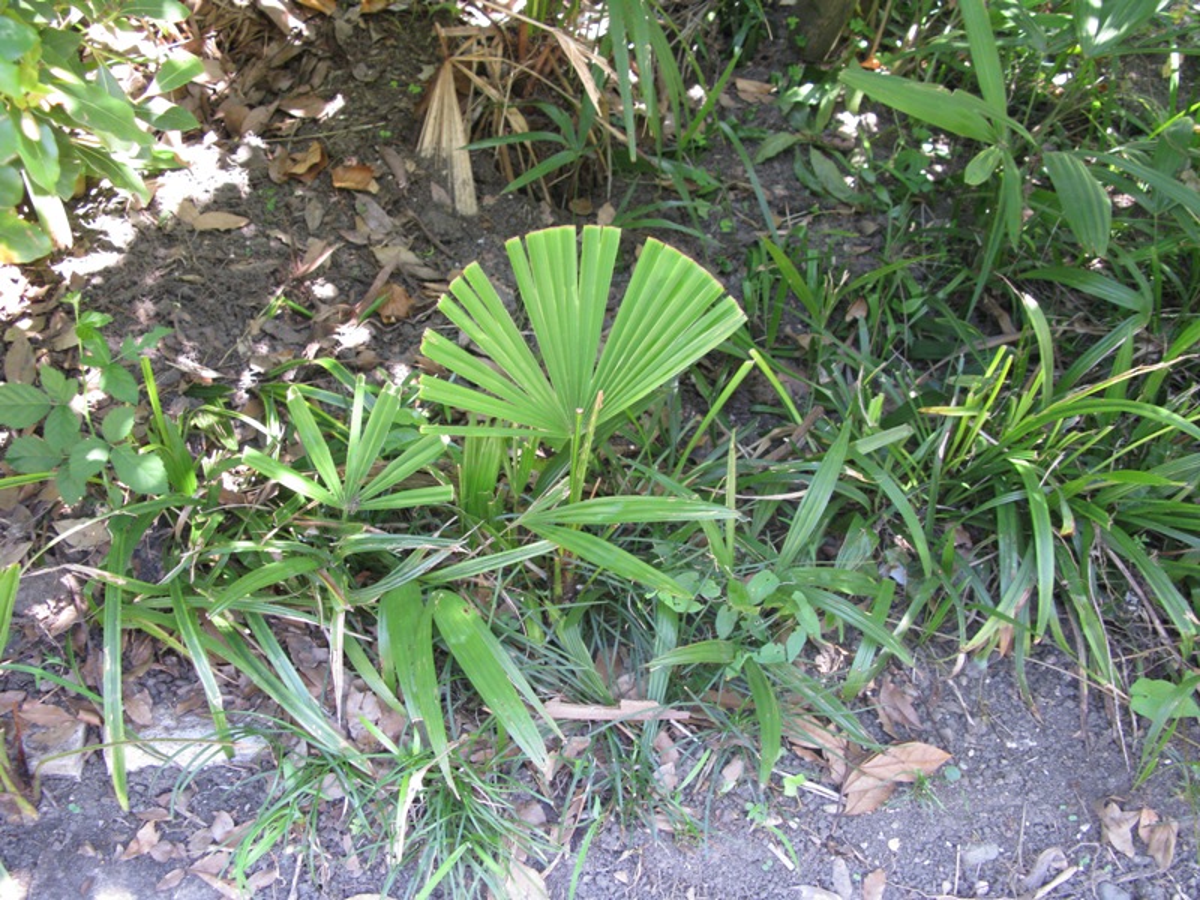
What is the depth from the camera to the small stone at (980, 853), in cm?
200.4
